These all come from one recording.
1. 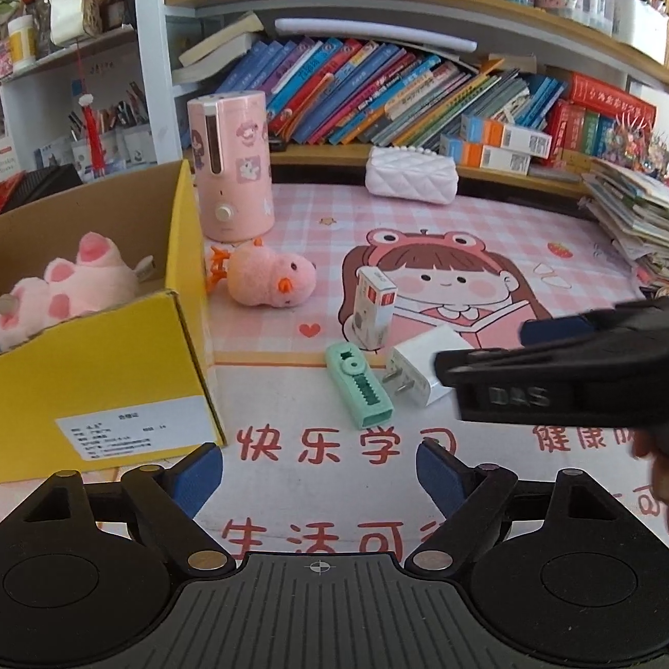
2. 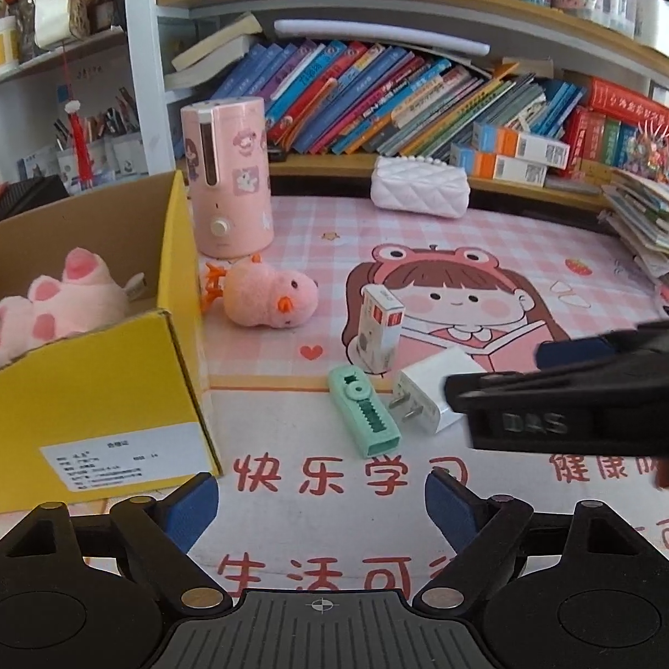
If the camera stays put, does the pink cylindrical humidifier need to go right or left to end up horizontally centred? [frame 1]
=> right
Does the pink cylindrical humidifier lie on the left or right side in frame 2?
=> left
